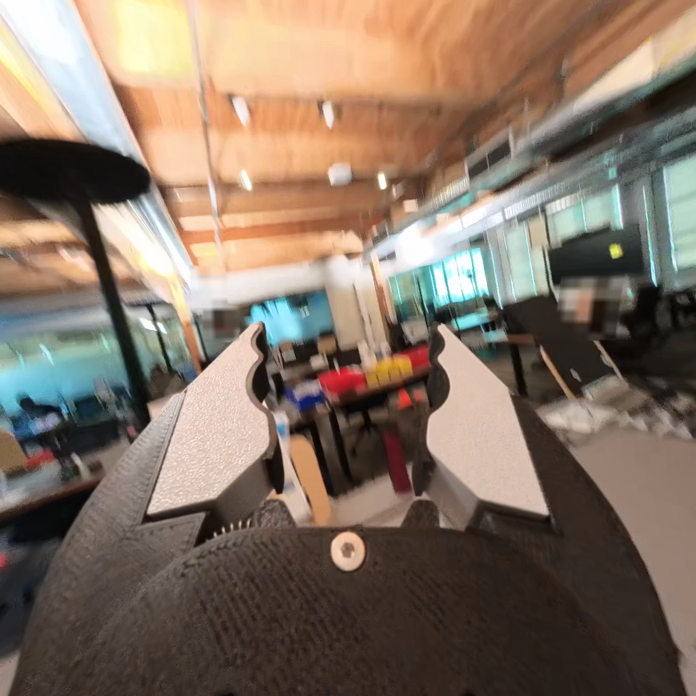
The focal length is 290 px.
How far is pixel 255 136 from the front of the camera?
309.9 cm

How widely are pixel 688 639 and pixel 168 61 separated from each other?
3.19 metres

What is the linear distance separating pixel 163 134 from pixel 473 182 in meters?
3.51

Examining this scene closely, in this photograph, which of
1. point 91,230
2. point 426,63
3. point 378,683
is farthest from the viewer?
point 426,63

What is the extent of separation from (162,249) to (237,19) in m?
3.02

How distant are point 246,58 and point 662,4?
11.581 ft

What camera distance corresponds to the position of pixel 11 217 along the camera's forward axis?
3.37 meters

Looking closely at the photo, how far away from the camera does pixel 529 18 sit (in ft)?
8.35

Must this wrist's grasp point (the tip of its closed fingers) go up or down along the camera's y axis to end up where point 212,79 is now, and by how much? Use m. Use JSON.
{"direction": "up", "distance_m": 1.864}

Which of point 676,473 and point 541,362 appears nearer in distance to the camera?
point 676,473

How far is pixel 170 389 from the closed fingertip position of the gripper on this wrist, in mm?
2366

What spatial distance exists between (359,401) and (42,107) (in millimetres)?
2831

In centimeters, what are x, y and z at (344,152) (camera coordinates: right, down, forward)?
(-3.8, -239.0, 357.5)

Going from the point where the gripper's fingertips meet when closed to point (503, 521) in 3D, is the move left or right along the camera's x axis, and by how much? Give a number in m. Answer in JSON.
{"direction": "right", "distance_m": 0.031}

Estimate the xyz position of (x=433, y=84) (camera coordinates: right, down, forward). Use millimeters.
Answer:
(766, -2367, 2621)

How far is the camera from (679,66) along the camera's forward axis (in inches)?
87.91

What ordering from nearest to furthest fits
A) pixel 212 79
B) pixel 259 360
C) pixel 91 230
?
pixel 259 360, pixel 91 230, pixel 212 79

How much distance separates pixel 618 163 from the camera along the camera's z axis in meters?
4.70

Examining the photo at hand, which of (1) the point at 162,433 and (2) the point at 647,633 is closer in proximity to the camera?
(2) the point at 647,633

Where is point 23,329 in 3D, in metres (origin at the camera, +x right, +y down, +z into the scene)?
(-5.545, -0.313, 4.994)

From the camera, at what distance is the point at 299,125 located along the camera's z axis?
123.95 inches

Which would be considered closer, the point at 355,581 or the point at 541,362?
the point at 355,581

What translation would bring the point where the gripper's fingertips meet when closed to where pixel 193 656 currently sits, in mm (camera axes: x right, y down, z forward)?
(-21, 56, -114)

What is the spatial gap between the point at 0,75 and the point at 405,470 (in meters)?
2.80

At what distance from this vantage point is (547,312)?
1.25 m

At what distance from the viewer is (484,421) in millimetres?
79

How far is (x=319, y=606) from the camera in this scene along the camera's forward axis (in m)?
0.04
